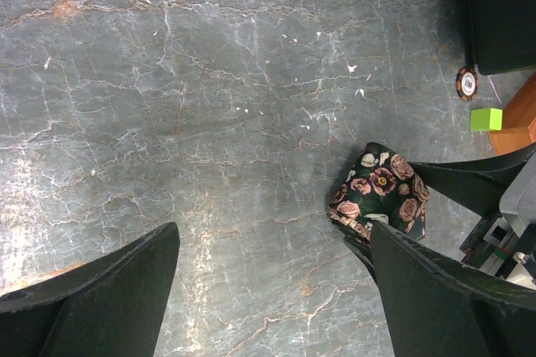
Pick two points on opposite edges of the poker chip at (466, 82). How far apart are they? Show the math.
Actual span ≈ 3.9 cm
Endpoints: (466, 67), (466, 100)
Span in pixels = 100 − 67 = 33 px
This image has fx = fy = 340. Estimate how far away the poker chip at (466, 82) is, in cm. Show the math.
Distance = focal length × actual span ÷ span in pixels = 340 × 3.9 ÷ 33 = 40.2 cm
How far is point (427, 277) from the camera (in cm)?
9.3
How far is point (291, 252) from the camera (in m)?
0.306
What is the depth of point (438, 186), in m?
0.300
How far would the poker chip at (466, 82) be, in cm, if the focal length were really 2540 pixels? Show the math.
Distance = focal length × actual span ÷ span in pixels = 2540 × 3.9 ÷ 33 = 300.2 cm
